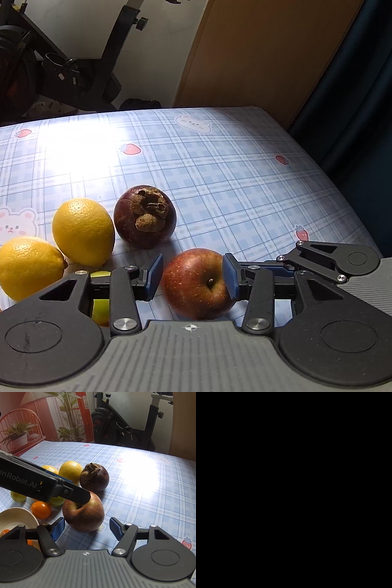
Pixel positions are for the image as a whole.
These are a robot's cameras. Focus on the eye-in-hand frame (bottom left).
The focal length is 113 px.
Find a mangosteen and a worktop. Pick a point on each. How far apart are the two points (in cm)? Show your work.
Mangosteen: at (94, 477), depth ≈ 20.1 cm
Worktop: at (154, 497), depth ≈ 19.6 cm
Offset across the image ≈ 12.8 cm
Depth offset = 20.1 − 19.6 = 0.5 cm
Straight-line distance = √(offset across the image² + depth offset²) = √(12.8² + 0.5²) = 12.8 cm
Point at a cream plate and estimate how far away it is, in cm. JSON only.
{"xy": [7, 517], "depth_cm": 20.2}
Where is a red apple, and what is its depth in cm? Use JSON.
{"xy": [83, 512], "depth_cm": 13.2}
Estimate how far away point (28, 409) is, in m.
0.62
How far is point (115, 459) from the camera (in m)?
0.31
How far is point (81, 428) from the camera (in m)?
0.98
